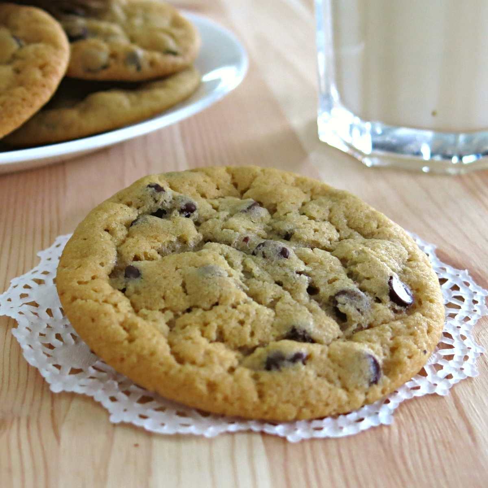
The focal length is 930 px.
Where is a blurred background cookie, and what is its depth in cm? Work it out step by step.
Position in the image: (102, 107)
Edge pixels: (4, 140), (199, 80)
Apparent size = √((199 − 4)² + (140 − 80)²) = 204 px
Physical size ≈ 6.5 cm
Distance from the camera = focal length × physical size / apparent size = 930 × 6.5 / 204 = 29.6 cm
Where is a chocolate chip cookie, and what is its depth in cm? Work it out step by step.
Position in the image: (253, 293)
Edge pixels: (59, 263), (443, 322)
Apparent size = √((443 − 59)² + (322 − 263)²) = 389 px
Physical size ≈ 8.8 cm
Distance from the camera = focal length × physical size / apparent size = 930 × 8.8 / 389 = 21.0 cm
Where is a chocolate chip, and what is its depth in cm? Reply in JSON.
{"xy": [283, 360], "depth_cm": 19.4}
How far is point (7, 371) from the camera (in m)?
0.21
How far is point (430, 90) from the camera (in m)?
0.27
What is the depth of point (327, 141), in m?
0.31
